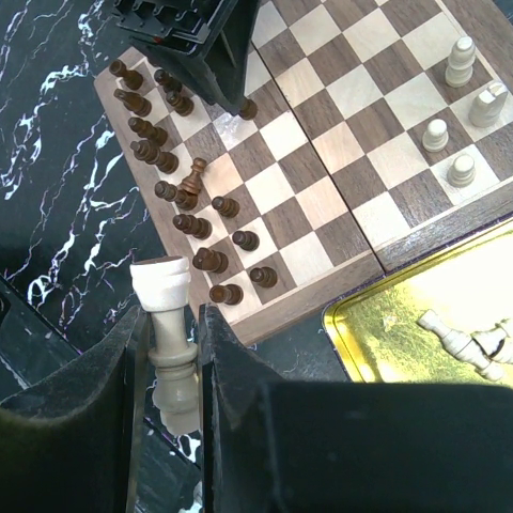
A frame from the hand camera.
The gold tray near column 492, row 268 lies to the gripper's right.
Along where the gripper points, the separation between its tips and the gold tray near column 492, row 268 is 10.7 centimetres.
